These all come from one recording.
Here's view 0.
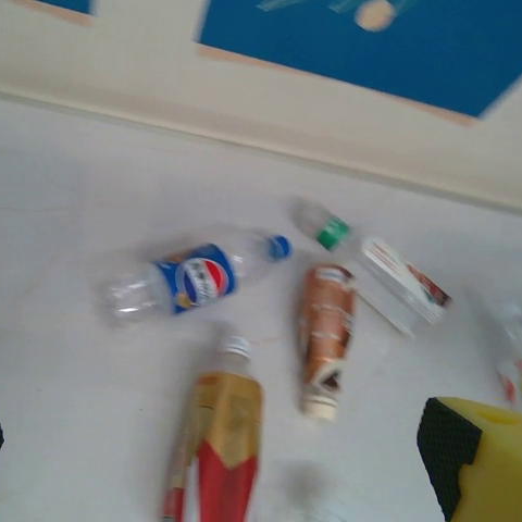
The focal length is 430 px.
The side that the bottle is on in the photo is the left.
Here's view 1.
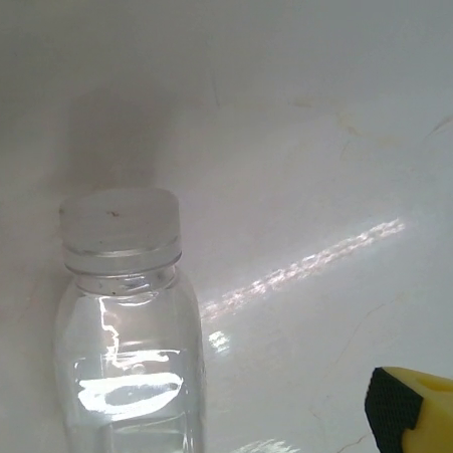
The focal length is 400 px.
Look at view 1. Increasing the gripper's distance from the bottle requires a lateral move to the right.
